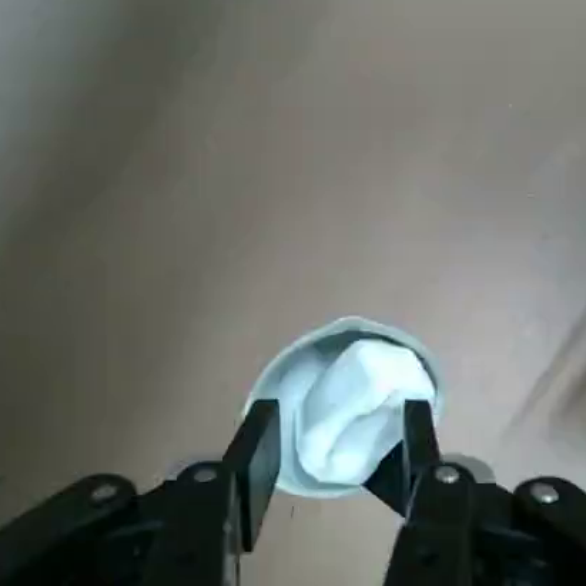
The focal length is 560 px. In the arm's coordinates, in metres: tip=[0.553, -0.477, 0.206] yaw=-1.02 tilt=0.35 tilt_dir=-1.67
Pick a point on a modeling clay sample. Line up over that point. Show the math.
Modeling clay sample: pixel (347, 411)
Going straight down, the gripper lands at: (343, 430)
Error right in the image: about 0.001 m
Error up in the image: about 0.007 m
Image right, in the arm's axes = (cos(yaw), sin(yaw)) = (cos(-1.02), sin(-1.02)) = (0.523, -0.852)
Image up, in the arm's axes = (-sin(yaw), cos(yaw)) = (0.852, 0.523)
Move = error right * image right + error up * image up = 0.001 * (0.523, -0.852) + 0.007 * (0.852, 0.523) = (0.006, 0.003) m
Target = tip + move = (0.553, -0.477) + (0.006, 0.003) = (0.559, -0.474) m
Length of the move = sqrt(0.006^2 + 0.003^2) = 0.007 m
Lined up before the move (within 0.02 m)? 0.007 < 0.02, so yes
